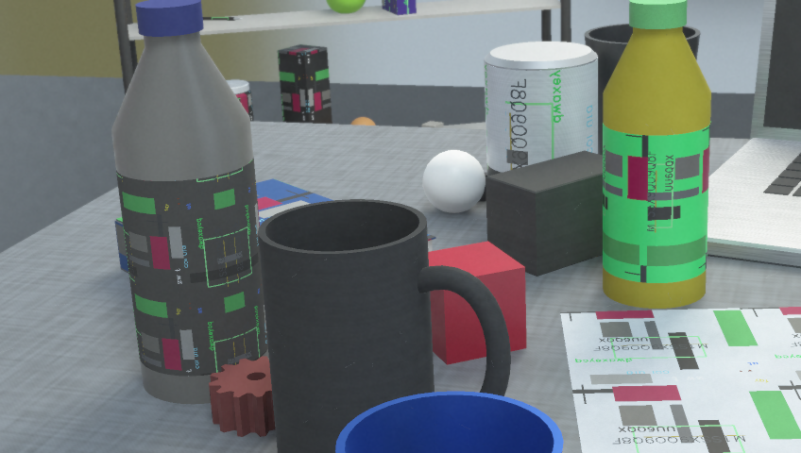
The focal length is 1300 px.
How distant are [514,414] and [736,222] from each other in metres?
0.403

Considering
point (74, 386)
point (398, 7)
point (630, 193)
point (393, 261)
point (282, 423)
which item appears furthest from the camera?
point (398, 7)

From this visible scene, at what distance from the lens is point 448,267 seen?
0.521m

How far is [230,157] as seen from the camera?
60.1 cm

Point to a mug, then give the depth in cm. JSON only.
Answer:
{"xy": [357, 315], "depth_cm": 51.0}

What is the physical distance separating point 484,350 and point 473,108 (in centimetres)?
446.0

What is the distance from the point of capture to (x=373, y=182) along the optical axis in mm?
967

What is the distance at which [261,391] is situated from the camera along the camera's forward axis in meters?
0.592

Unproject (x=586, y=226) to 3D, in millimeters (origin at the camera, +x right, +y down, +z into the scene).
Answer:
(112, 0, 781)

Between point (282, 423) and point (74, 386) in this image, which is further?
point (74, 386)

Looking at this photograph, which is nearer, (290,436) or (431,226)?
(290,436)

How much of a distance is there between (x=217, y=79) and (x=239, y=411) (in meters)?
0.154

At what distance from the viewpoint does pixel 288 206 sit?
81.1cm

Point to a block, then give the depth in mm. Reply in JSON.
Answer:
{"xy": [548, 211], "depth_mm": 759}

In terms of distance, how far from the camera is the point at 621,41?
3.017ft

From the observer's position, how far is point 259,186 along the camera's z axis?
0.856 metres

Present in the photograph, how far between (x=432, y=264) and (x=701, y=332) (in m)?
0.146

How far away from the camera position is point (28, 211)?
4.072 meters

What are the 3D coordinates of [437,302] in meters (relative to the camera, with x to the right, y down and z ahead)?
(0.019, 0.038, 0.654)
